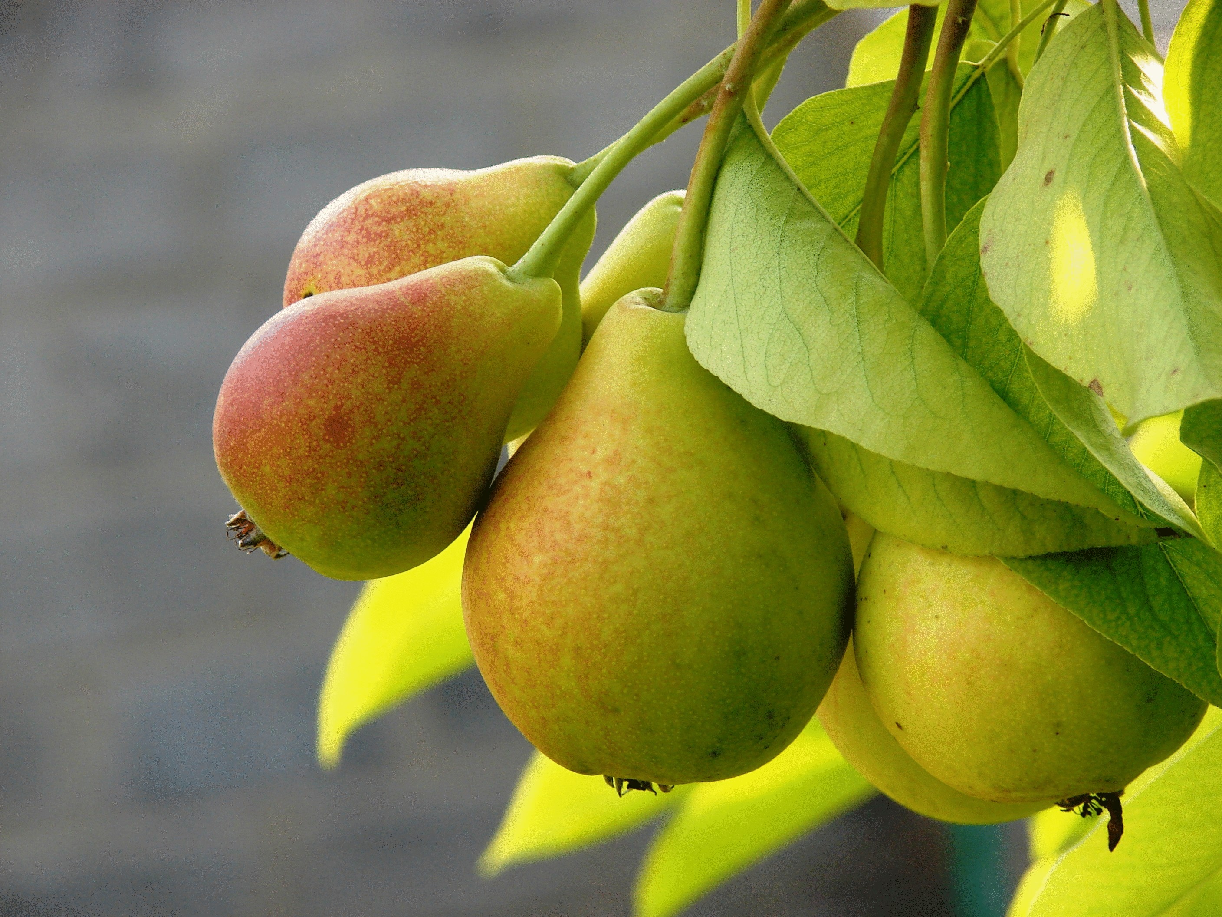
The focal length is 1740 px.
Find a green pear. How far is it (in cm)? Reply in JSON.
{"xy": [656, 569], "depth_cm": 26.7}
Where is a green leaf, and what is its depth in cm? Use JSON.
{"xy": [845, 339], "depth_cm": 26.2}
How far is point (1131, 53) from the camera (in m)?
0.273
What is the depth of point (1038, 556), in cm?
26.9
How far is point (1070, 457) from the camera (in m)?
0.259
